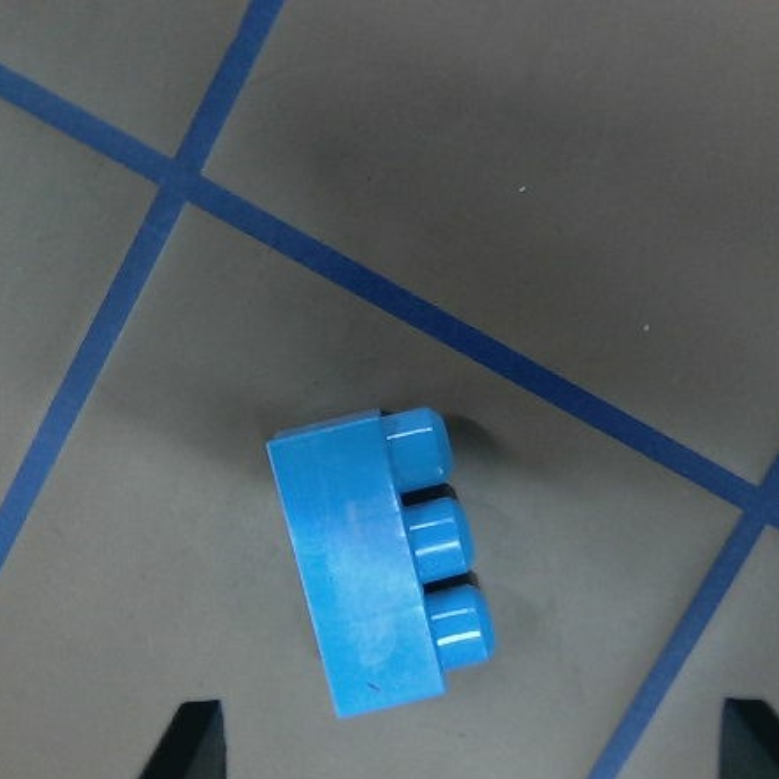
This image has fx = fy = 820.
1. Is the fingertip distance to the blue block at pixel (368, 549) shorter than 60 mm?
no
